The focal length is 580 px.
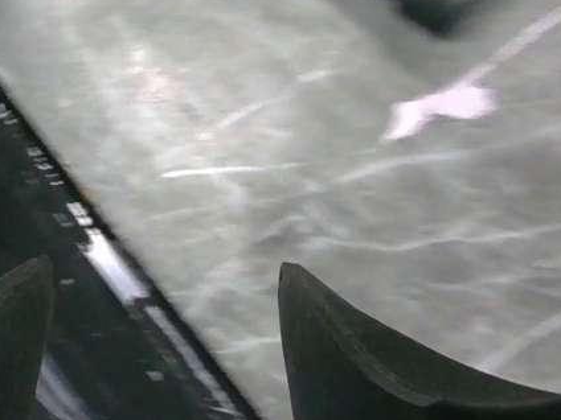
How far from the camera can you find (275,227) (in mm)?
212

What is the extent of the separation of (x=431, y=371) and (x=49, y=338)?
0.670 ft

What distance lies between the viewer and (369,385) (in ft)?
0.26

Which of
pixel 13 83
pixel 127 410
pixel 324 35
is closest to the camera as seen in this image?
pixel 324 35

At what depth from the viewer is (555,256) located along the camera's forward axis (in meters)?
0.20

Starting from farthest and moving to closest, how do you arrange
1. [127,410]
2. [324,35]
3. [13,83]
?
[127,410] > [13,83] > [324,35]

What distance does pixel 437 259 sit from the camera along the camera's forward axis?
204 millimetres

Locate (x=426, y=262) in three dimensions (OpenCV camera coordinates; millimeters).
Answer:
(48, 18, 205)

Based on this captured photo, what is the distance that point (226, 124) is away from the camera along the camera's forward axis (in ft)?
0.68

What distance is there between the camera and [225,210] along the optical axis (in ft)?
0.70

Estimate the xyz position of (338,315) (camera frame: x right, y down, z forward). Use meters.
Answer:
(0.010, 0.019, 0.107)

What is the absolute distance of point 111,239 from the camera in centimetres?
22.6

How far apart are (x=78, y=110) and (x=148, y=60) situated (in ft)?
0.12

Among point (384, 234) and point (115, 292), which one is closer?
point (384, 234)

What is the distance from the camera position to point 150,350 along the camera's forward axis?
23.4cm

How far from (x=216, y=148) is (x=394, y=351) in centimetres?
13.3

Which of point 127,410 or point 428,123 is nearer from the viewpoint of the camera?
point 428,123

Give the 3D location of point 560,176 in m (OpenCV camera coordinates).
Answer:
(0.084, -0.011, 0.192)

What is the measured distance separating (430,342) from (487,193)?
0.182 ft

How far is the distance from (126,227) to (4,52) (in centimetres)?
8.7

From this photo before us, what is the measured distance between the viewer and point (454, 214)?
0.655ft

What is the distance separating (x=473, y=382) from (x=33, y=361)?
0.307ft
